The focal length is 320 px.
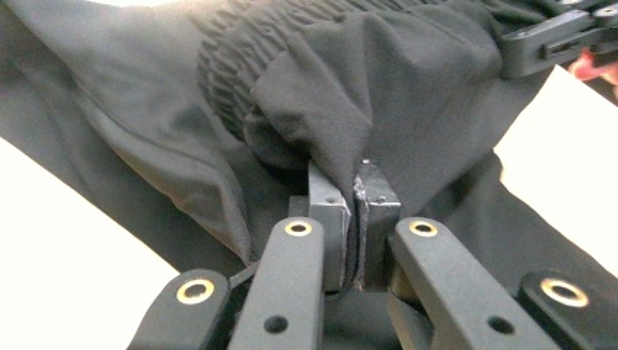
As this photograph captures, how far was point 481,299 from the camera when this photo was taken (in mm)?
51

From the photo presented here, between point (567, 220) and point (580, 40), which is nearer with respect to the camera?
point (580, 40)

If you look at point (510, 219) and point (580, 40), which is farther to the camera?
point (510, 219)

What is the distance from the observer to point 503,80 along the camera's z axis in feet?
0.580

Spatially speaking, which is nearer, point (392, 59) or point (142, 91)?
point (392, 59)

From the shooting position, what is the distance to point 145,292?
0.164 metres

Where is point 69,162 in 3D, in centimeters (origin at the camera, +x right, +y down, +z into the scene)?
(-14.5, -0.8, 18.9)

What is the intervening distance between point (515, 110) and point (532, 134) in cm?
18.3

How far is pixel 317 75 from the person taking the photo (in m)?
0.102

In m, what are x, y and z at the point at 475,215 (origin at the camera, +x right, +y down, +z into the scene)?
(0.133, 0.032, 0.252)

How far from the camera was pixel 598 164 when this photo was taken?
1.072 ft

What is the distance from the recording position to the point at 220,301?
0.182 ft

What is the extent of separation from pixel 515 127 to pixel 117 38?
36.0 centimetres

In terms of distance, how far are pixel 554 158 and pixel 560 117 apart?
3.07 inches

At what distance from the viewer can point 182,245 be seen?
18.3cm

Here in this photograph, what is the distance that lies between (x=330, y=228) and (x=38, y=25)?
225mm

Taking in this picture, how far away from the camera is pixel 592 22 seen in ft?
0.555

